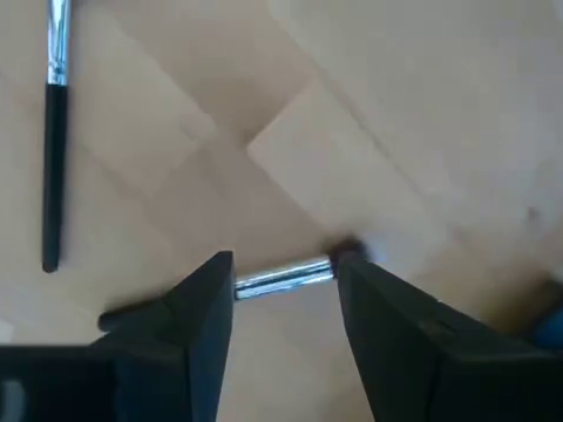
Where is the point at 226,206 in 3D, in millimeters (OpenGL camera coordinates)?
(-26, 2, -178)

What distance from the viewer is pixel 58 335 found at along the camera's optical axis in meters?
0.183

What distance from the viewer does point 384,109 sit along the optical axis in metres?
0.177

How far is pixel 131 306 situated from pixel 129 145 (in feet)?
0.262

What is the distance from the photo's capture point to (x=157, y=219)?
17.4 centimetres

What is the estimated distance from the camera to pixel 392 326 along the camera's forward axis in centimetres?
7.6

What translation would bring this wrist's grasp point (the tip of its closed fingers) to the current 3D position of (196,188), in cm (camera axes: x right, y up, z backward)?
(-4.2, 2.9, -6.3)

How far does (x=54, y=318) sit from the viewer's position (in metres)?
0.180

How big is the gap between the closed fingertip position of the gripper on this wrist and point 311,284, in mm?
90

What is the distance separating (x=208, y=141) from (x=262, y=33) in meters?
0.050

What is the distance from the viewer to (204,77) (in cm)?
15.8

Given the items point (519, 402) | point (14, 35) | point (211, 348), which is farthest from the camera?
point (14, 35)

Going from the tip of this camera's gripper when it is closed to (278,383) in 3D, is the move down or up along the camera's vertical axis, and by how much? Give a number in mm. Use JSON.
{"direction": "down", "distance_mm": 81}

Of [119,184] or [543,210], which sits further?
[543,210]

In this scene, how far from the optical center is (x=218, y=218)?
0.179m

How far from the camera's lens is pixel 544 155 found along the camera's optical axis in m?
0.200

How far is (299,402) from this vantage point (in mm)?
225

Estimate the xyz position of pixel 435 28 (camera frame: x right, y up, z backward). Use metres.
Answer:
(0.067, 0.079, -0.170)

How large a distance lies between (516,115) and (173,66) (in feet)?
0.533

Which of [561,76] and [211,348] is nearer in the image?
[211,348]

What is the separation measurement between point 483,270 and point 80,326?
0.216m

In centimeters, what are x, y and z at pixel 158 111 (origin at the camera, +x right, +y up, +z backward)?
(-5.3, 4.2, -15.9)

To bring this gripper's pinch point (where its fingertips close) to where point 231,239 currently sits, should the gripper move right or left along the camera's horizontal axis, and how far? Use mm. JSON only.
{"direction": "left", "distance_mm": 27}

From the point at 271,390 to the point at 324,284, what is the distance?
7.3 cm

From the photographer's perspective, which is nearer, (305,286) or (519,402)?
(519,402)

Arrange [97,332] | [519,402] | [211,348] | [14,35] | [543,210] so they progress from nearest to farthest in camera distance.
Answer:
[519,402] < [211,348] < [14,35] < [97,332] < [543,210]

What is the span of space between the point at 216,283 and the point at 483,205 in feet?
0.554
